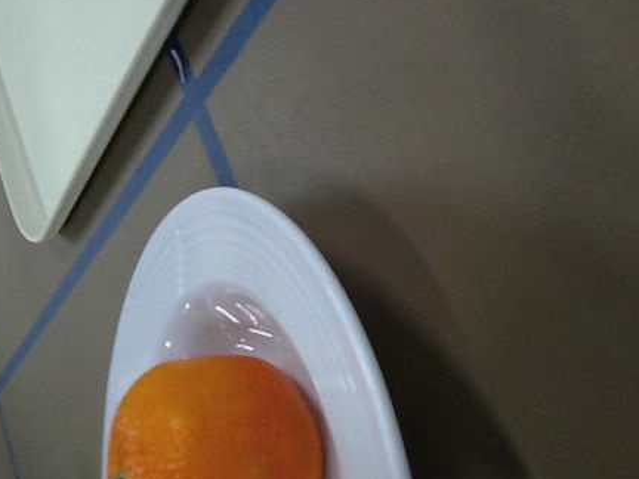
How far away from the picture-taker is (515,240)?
0.16 metres

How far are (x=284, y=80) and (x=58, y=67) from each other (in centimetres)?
18.5

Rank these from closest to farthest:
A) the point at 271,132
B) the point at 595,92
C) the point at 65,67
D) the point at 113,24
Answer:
the point at 595,92 → the point at 271,132 → the point at 113,24 → the point at 65,67

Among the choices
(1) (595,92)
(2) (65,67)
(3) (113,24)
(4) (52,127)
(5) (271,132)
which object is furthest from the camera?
(4) (52,127)

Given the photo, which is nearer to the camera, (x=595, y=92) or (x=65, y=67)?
(x=595, y=92)

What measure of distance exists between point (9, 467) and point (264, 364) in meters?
0.43

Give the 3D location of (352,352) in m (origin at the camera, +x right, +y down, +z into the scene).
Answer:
(0.007, 0.023, 0.141)

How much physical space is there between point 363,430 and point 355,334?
2.0 centimetres

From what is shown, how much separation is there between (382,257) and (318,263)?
46 millimetres

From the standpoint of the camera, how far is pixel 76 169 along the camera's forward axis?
0.32m

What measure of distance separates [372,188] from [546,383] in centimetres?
7.2

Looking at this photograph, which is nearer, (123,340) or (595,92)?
(595,92)

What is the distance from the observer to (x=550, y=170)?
151 millimetres

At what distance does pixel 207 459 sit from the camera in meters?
0.17

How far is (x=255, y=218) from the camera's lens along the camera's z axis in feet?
0.58

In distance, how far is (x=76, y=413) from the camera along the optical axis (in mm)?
407

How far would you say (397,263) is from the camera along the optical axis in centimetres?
19.2

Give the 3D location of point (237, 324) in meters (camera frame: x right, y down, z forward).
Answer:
(-0.026, 0.027, 0.217)

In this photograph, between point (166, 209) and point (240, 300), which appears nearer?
point (240, 300)

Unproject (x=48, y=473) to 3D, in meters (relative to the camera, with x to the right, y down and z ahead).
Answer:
(-0.184, 0.160, 0.467)

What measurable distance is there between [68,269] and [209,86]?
0.18m

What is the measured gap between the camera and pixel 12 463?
0.53 meters

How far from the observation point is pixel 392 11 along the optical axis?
0.18 metres
